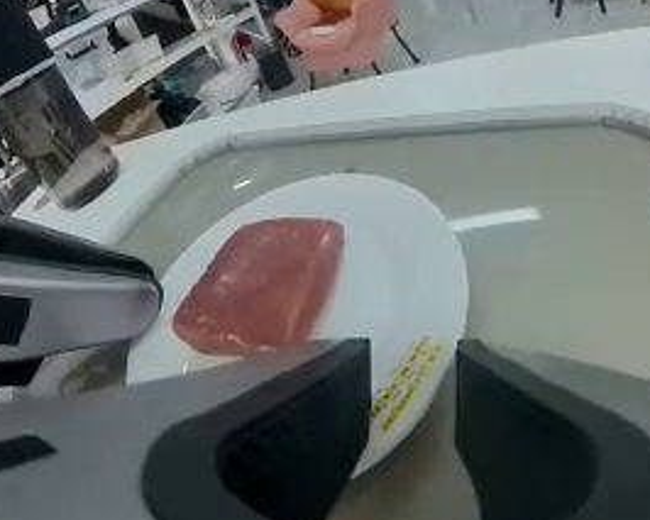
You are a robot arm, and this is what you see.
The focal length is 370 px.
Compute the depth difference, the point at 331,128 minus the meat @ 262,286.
The point at 331,128 is 0.110m farther back.
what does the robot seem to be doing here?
it looks like it's about to grab the plate, or has just let go of it.
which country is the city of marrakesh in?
marrakesh is in morocco.
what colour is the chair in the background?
pink
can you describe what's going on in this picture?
a gripper is reaching toward a white plate with a flat, reddish piece of what looks like meat on it. the plate sits on a greyish surface with a white rim, and there's a clear container off to the left. in the background there are white shelves with assorted stuff and a pink chair.
